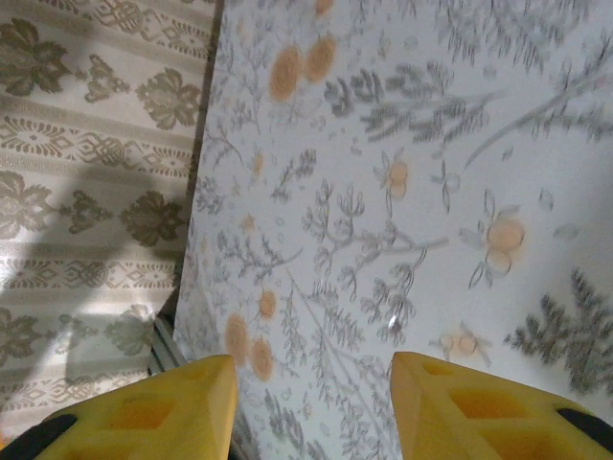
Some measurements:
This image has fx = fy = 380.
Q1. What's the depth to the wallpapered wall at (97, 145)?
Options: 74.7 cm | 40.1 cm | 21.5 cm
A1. 40.1 cm

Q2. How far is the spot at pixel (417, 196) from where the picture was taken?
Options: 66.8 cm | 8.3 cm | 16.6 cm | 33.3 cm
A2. 16.6 cm

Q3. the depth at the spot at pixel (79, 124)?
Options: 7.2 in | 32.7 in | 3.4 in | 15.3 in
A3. 15.3 in

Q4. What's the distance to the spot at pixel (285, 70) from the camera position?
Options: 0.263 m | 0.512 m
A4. 0.263 m

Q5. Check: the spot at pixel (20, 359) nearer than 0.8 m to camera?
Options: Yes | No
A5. Yes

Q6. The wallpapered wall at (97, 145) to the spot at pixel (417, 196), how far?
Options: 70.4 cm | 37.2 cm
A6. 37.2 cm

